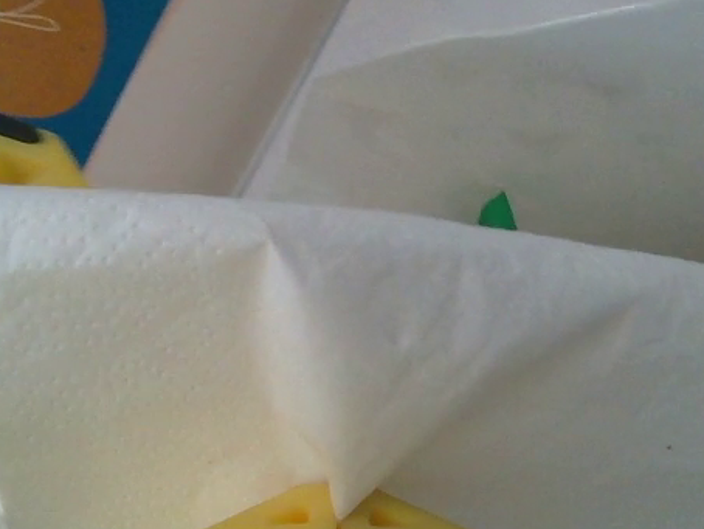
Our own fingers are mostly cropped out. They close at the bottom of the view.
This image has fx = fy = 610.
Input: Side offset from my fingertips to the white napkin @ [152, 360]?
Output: 0.026 meters left.
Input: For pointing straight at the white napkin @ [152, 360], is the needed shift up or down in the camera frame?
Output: Up.
